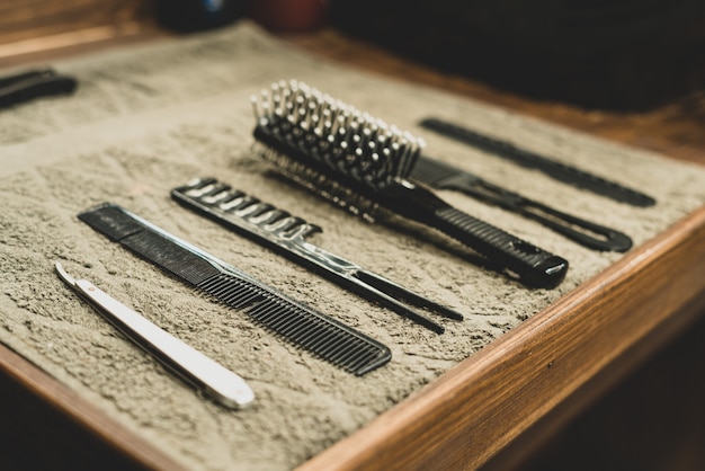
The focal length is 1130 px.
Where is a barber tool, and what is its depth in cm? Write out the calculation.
Pixel: (376, 175)
Edges: (252, 100), (559, 281)
Span in the image = sqrt((559 - 252)^2 + (281 - 100)^2) = 356 px
Physical span ≈ 17.9 cm
Depth = focal length * physical span / span in the image = 1130 * 17.9 / 356 = 56.8 cm
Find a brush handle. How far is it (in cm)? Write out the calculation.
Pixel: (478, 234)
Edges: (387, 189), (561, 280)
Span in the image = sqrt((561 - 387)^2 + (280 - 189)^2) = 196 px
Physical span ≈ 9.3 cm
Depth = focal length * physical span / span in the image = 1130 * 9.3 / 196 = 53.6 cm
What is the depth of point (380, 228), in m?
0.57
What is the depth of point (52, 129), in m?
0.65
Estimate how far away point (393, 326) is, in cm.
48.9
